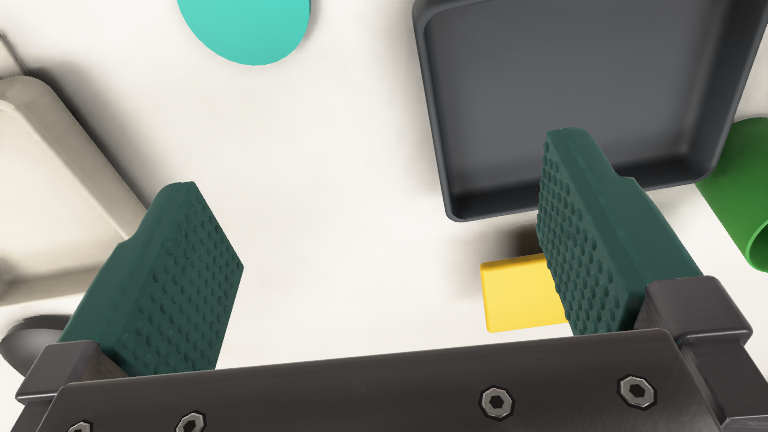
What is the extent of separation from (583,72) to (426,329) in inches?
9.36

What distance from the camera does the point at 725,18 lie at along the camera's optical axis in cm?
19.6

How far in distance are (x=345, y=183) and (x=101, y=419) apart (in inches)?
8.19

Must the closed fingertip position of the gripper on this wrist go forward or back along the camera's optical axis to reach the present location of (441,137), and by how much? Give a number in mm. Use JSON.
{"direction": "forward", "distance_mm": 103}

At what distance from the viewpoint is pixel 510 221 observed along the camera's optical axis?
29.2 centimetres

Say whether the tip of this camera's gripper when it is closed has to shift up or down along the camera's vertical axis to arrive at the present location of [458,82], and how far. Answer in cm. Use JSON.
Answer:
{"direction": "up", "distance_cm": 6.2}

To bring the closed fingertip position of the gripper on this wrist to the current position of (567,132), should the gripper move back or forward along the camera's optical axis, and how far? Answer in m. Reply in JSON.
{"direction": "back", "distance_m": 0.021}

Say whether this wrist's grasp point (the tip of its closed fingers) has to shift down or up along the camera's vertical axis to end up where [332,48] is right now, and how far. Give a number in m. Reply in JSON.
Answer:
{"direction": "up", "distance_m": 0.077}

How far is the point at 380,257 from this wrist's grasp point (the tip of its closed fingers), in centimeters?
18.5

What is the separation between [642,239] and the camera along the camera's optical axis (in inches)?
3.24

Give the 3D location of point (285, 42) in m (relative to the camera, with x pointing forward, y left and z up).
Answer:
(0.202, 0.045, 0.079)

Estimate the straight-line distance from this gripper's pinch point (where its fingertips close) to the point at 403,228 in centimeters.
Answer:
16.4

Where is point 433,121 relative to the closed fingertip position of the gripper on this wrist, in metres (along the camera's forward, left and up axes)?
(0.075, -0.026, 0.041)

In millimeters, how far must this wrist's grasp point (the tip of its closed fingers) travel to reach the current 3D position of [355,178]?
136

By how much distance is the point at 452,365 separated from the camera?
0.06 meters

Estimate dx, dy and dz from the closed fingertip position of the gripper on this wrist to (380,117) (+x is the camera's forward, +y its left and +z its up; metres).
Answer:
(0.107, -0.001, 0.050)

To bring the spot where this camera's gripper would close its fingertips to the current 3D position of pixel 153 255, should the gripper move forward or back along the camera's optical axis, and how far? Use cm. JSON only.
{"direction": "back", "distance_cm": 2.8}

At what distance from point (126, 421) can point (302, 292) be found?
0.900ft

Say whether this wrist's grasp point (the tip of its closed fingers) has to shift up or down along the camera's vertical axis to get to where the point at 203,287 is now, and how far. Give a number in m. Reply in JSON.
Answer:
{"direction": "down", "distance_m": 0.022}

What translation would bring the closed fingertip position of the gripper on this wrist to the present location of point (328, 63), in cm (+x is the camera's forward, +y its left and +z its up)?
(8.6, 2.4, 7.2)
